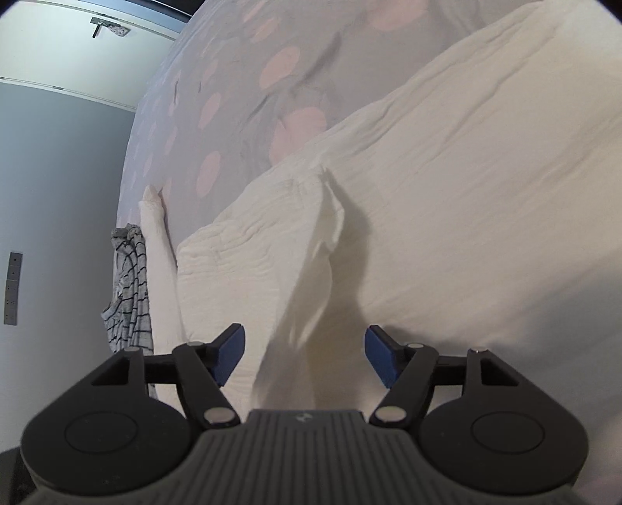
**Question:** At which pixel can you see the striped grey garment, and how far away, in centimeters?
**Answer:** (128, 287), 46.5 cm

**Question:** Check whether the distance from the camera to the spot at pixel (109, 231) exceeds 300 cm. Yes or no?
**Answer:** no

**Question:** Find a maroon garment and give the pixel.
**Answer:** This image doesn't seem to have a maroon garment in it.

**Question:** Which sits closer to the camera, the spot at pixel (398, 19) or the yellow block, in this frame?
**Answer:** I can't find the yellow block in this picture.

